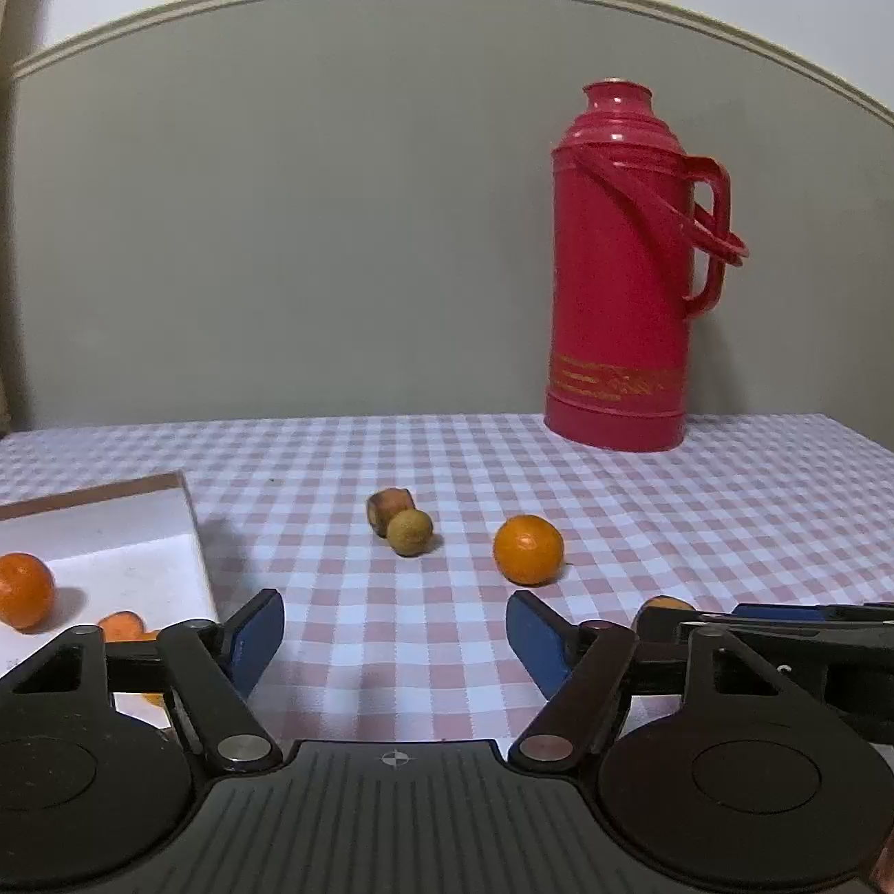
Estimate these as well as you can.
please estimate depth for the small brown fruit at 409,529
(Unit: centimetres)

The depth is 28.8 cm.

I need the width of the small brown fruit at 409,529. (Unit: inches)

Around 1.0 in across.

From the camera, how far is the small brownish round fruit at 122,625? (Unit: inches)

The depth is 7.6 in.

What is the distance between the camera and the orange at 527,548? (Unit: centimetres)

I'd estimate 25.4 cm.

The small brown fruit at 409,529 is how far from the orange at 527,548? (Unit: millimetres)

Somewhere around 69 mm.

